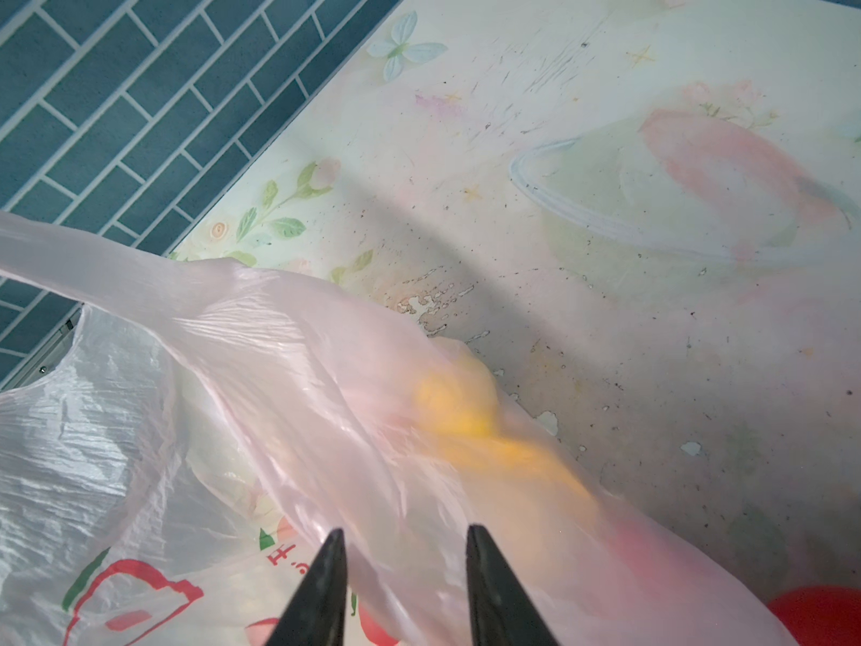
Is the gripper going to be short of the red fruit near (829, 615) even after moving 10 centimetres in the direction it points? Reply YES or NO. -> NO
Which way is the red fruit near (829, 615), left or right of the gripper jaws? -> Right, as far as I can tell.
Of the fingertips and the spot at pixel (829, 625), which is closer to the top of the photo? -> The fingertips are closer to the top edge than the spot at pixel (829, 625).
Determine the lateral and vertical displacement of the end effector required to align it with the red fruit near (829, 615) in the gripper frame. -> Go 25.7 centimetres right and 14.7 centimetres down.
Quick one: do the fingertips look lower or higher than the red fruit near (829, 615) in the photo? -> The fingertips are higher in the photo.
